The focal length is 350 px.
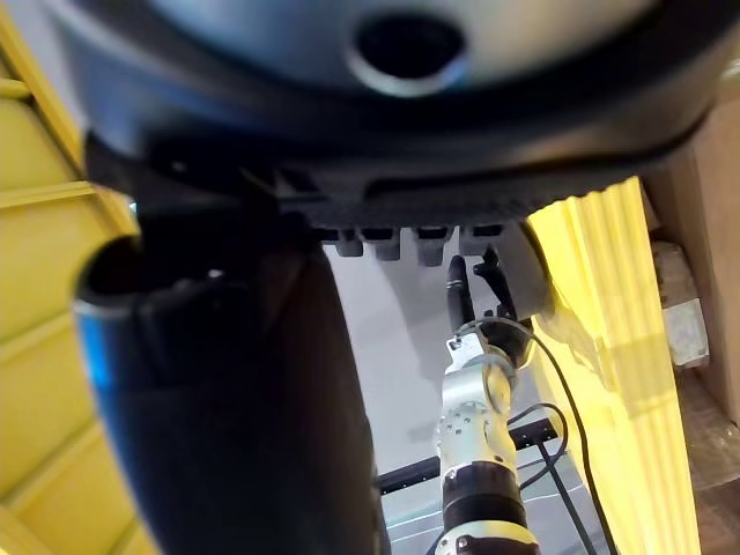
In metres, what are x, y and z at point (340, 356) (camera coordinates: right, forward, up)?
(-0.007, 0.067, -0.014)

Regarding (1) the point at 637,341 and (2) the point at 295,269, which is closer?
(2) the point at 295,269

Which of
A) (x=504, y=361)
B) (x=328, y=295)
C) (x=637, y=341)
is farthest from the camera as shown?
(x=504, y=361)

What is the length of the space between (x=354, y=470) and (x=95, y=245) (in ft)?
1.255

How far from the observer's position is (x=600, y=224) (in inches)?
8.92

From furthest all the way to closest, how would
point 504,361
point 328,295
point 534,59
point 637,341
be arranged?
point 504,361 → point 637,341 → point 328,295 → point 534,59

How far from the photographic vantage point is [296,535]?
6.2 cm

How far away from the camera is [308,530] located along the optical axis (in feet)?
0.208

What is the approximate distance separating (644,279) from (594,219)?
69 mm

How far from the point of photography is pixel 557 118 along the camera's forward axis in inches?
1.89

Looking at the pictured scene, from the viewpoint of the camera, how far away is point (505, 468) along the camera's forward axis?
1.139 ft

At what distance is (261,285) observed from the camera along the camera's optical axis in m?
0.049

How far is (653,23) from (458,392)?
0.415 meters

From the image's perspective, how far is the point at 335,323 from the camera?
66mm

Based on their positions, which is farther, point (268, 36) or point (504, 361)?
point (504, 361)

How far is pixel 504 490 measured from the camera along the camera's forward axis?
32.7cm

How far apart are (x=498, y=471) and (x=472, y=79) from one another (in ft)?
1.243

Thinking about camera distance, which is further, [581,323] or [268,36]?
[581,323]

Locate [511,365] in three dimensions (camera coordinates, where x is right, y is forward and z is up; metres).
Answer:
(0.172, 0.448, -0.106)

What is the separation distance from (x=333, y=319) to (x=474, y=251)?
0.091 metres

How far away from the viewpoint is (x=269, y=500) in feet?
0.189

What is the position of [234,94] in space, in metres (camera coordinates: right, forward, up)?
(-0.019, 0.047, 0.026)

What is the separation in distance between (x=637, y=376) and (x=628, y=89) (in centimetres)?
30.8
